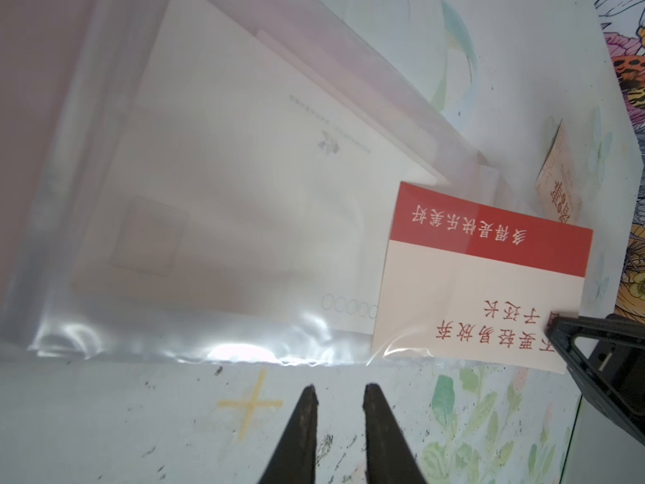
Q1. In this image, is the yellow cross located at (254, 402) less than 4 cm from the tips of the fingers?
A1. No.

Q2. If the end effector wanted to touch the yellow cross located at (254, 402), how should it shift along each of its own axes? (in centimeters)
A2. 4.3 cm left, 3.6 cm down and 2.6 cm forward.

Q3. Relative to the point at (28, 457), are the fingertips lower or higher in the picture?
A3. Higher.

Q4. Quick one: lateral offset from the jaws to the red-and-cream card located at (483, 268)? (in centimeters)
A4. 9.0 cm right.

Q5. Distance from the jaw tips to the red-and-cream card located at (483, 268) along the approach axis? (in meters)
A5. ~0.094 m.

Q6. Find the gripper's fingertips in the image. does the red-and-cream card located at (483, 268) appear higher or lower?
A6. Higher.

